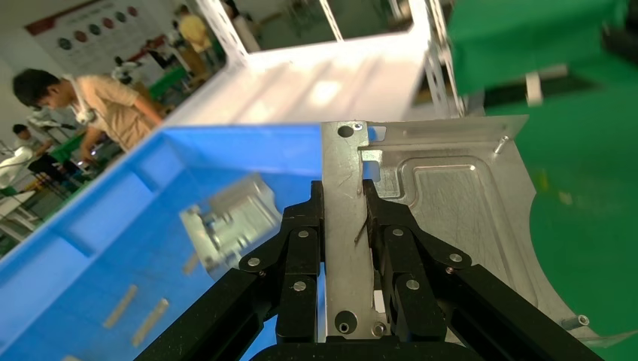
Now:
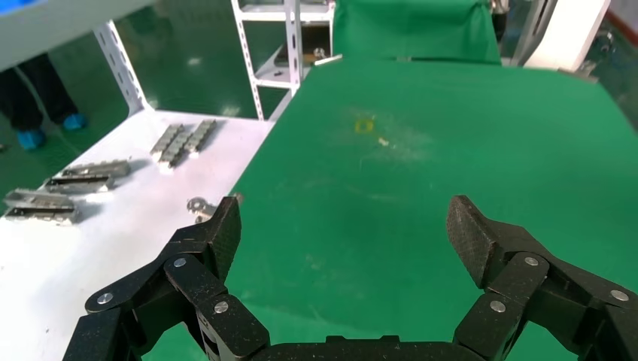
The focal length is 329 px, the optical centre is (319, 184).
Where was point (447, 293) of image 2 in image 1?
out of view
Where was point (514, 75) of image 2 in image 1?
out of view
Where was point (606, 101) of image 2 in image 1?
out of view
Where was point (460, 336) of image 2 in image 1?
on the gripper
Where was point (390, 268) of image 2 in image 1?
out of view
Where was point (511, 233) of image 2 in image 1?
on the gripper
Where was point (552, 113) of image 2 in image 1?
out of view
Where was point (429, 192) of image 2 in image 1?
out of view
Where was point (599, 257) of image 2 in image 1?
out of view
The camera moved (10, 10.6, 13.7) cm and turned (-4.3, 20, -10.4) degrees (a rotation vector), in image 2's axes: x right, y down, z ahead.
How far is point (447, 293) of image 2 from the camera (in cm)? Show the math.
Same point in image 1: out of view, so can't triangulate
Depth by eye ≈ 35.0 cm
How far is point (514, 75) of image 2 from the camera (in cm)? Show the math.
Same point in image 1: out of view, so can't triangulate
Depth by eye ≈ 69.8 cm
